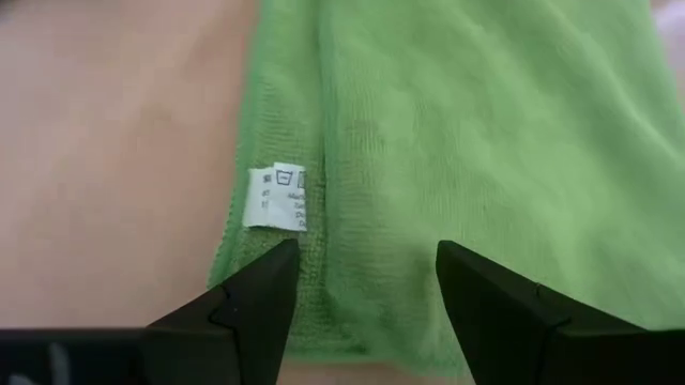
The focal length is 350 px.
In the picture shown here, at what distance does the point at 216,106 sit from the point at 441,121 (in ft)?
0.27

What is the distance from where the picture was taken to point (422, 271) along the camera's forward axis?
0.11 meters

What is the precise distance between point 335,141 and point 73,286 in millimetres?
84

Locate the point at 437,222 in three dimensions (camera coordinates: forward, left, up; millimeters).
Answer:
(119, -33, -10)

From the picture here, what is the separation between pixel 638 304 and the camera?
0.418 feet

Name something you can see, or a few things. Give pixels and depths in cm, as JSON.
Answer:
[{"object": "small white care label", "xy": [277, 198], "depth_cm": 10.9}, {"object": "spread bright green microfiber towel", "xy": [470, 150], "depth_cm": 13.1}]

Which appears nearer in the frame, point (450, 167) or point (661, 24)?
point (450, 167)

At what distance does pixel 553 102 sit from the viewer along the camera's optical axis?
148mm

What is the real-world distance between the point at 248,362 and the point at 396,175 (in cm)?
7.6

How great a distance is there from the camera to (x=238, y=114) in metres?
0.12

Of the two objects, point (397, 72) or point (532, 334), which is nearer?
point (532, 334)

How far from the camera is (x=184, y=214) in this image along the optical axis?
0.10 meters

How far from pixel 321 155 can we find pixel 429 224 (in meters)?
0.04

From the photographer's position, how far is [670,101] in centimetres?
15.8

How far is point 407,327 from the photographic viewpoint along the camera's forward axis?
10.5 centimetres

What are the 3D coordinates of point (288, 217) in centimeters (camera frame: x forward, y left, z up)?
(10.9, 1.6, -0.7)

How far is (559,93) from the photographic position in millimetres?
150

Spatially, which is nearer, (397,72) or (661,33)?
(397,72)
